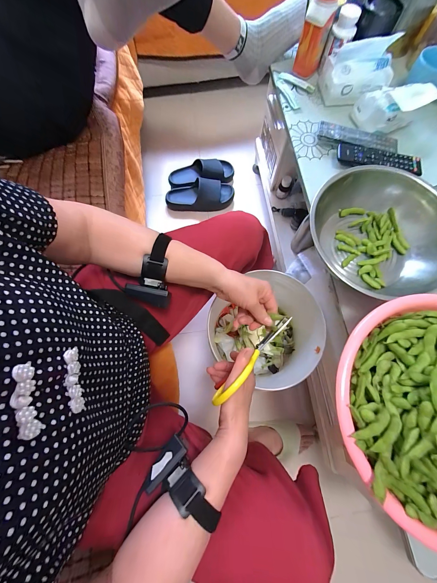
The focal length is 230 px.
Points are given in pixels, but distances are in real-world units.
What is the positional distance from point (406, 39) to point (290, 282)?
72.4 cm

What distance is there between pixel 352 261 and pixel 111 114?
685 mm

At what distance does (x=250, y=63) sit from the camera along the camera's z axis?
0.628 meters

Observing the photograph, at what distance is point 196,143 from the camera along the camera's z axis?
1.149 meters

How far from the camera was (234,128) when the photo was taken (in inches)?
41.48

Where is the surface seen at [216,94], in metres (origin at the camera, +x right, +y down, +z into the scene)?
(-0.007, -0.953, 1.108)

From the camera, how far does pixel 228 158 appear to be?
1.086 meters

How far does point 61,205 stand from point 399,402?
50.8 cm

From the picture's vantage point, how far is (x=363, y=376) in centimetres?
31.8

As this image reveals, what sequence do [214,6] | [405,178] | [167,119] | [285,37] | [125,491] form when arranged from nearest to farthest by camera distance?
[125,491] < [405,178] < [214,6] < [285,37] < [167,119]

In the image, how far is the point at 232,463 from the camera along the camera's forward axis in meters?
0.307

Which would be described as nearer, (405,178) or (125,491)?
(125,491)

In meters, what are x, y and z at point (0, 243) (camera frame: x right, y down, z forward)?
(-0.180, -0.040, 0.195)

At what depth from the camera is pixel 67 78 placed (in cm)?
52.1

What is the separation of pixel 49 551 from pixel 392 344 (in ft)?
1.417

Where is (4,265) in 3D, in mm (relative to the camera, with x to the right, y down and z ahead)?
(-185, -22, 204)

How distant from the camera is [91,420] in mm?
228

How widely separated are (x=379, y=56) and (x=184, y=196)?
2.230 feet

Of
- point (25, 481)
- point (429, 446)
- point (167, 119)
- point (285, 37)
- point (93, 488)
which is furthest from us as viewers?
point (167, 119)

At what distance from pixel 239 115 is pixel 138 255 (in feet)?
3.446

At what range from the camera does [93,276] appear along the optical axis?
0.397m

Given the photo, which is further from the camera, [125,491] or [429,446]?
[125,491]

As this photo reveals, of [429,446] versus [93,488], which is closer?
[93,488]
